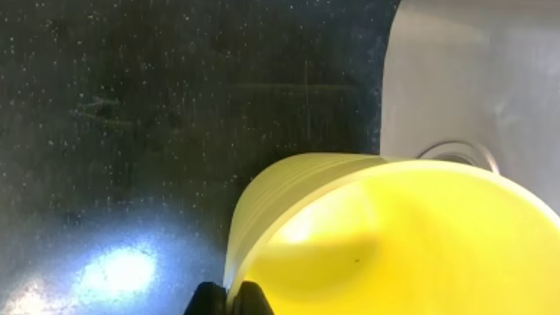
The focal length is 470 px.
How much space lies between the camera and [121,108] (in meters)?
0.154

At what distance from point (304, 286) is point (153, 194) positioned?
0.220ft

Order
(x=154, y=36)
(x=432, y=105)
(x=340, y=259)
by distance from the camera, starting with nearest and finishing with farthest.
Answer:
1. (x=154, y=36)
2. (x=340, y=259)
3. (x=432, y=105)

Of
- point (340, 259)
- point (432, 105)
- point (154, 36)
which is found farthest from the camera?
point (432, 105)

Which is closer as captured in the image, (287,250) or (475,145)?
(287,250)

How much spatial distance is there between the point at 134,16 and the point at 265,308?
11.3cm

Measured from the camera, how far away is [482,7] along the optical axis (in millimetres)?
219

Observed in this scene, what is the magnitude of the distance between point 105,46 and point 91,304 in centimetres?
8.9

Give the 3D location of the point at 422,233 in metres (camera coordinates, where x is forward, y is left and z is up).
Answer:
(0.166, -0.047, -0.026)

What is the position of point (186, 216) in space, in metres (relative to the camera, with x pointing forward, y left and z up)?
(0.167, 0.034, -0.022)

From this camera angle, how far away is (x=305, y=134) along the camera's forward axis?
186 mm

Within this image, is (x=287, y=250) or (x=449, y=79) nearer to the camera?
(x=287, y=250)

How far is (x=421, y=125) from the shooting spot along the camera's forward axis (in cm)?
21.2

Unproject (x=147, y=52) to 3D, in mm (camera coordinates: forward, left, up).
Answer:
(156, 46, 36)

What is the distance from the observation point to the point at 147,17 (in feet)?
0.509

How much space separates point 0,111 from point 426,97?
0.549ft

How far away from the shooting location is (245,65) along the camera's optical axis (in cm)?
17.2

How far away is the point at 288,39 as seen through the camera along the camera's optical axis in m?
0.179

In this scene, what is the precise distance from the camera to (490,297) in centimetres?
14.0

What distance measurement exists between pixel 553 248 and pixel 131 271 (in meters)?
0.125

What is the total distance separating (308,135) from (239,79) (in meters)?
0.036

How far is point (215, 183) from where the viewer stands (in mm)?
171

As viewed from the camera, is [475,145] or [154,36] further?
[475,145]
